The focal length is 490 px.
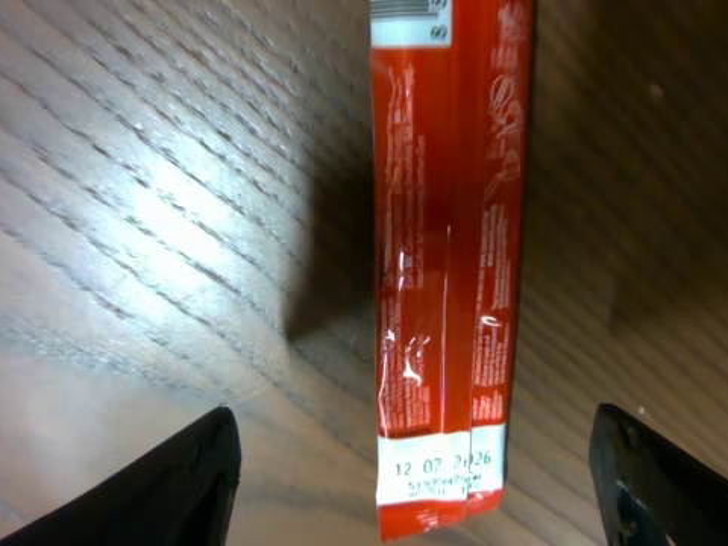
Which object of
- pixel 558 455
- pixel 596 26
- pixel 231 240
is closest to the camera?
pixel 596 26

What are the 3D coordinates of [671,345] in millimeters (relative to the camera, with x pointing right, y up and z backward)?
(73, -17, -110)

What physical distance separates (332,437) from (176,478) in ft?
0.18

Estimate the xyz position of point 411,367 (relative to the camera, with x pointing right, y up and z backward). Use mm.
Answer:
(10, -20, -103)

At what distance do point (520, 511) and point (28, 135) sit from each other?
0.15 meters

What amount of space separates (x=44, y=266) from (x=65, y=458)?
5.4cm

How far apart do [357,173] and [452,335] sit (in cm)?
3.8

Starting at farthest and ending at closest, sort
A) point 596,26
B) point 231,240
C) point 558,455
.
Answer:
point 558,455
point 231,240
point 596,26

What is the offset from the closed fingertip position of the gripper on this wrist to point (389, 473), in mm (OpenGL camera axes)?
(-2, -11, -17)

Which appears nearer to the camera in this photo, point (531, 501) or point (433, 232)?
point (433, 232)

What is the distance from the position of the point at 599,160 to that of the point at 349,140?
49 mm

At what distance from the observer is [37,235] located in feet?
0.34

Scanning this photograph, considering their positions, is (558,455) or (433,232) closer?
(433,232)

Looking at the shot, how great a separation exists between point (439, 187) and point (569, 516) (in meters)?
0.11

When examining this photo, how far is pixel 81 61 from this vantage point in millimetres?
90

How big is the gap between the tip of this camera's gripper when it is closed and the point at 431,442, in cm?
1.7

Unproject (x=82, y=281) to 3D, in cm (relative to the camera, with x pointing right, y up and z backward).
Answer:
(-5.9, -0.2, -10.9)

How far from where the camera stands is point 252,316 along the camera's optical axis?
111mm

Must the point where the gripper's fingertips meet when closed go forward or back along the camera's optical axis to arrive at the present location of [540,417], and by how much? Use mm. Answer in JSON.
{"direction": "forward", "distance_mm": 25}

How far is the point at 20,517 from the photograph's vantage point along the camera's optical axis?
0.14m

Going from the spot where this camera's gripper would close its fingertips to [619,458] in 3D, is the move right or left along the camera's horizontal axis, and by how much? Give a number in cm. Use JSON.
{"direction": "right", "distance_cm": 3.5}

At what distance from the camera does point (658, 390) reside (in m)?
0.12

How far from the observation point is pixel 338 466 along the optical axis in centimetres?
12.9

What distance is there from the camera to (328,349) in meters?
0.11

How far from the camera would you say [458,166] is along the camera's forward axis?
89 mm

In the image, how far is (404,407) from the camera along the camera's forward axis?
4.17 inches

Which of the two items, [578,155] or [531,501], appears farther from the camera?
[531,501]
